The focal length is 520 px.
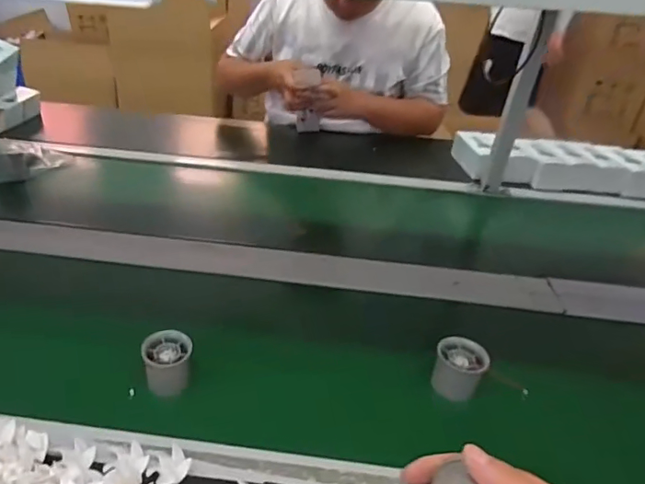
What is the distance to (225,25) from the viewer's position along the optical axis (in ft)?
8.521

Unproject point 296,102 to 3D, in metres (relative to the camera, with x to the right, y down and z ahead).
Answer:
(-0.065, -0.326, 1.204)

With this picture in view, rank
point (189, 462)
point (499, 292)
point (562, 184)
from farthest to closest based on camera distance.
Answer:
1. point (562, 184)
2. point (499, 292)
3. point (189, 462)

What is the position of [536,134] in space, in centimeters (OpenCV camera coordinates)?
(97.4, -49.9, 255.7)

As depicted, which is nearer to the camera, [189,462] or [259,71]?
[189,462]

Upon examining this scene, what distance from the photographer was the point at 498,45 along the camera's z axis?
2077 mm

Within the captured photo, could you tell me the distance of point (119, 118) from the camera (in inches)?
79.86

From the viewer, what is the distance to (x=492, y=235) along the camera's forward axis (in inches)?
47.22

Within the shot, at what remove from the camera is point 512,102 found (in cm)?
107.0

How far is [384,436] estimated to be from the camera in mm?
722

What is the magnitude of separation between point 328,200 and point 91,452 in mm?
882

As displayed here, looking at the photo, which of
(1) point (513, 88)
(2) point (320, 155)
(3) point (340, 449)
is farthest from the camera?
(2) point (320, 155)

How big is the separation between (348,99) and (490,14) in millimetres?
1090

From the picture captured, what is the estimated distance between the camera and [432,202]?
1.213m

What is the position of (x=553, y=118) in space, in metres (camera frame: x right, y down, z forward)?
(1.009, -0.554, 2.467)

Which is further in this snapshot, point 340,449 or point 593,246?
point 593,246

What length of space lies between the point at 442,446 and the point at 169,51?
2.540 metres

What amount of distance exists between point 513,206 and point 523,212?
0.026 metres

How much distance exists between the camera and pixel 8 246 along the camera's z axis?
0.740 m

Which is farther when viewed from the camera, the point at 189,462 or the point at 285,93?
the point at 285,93

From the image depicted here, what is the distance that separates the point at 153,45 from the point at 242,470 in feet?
8.631

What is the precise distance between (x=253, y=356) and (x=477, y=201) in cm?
66.0

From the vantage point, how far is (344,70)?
1.324m
